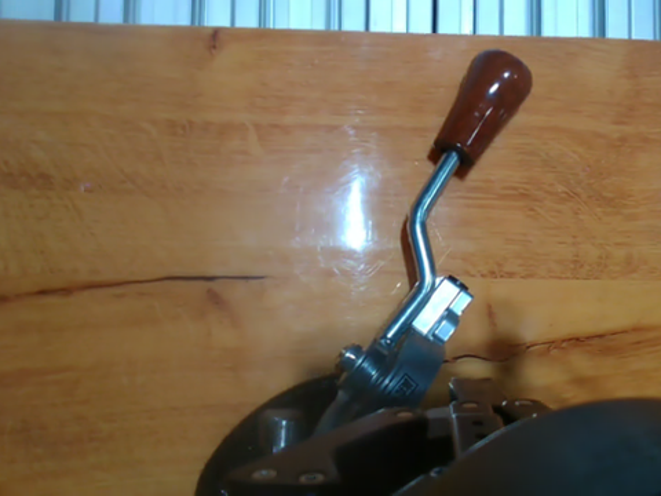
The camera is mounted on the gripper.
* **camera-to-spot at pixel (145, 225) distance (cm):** 41.7
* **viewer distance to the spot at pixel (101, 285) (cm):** 41.5
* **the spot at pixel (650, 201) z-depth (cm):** 41.3
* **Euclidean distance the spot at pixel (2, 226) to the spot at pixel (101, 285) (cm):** 7.4
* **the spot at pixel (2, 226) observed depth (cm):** 41.7
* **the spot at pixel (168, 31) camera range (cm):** 42.4
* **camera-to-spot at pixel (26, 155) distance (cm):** 42.0
